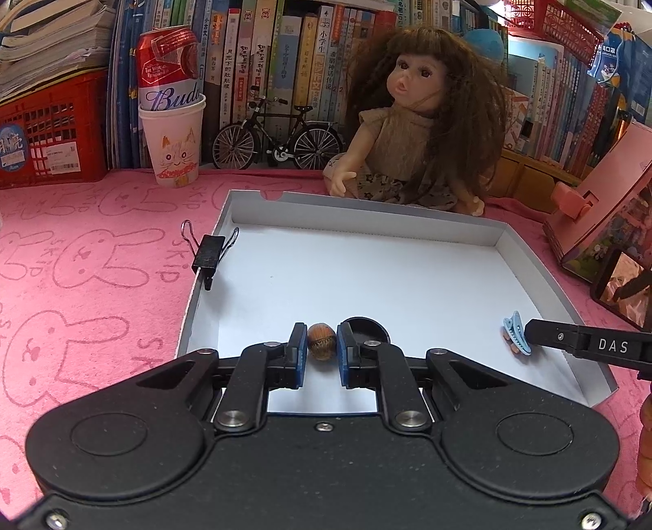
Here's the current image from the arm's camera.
- What depth does the camera see the point at (x=351, y=372) at in cm?
= 9.8
- What depth does the camera see the point at (x=389, y=245) at in cm?
= 28.1
- What depth does the camera see the point at (x=263, y=267) at in cm?
= 22.9
- What depth does the camera see the point at (x=424, y=409) at in cm?
= 6.2
- What depth does the camera see the point at (x=527, y=248) at in cm?
= 27.0
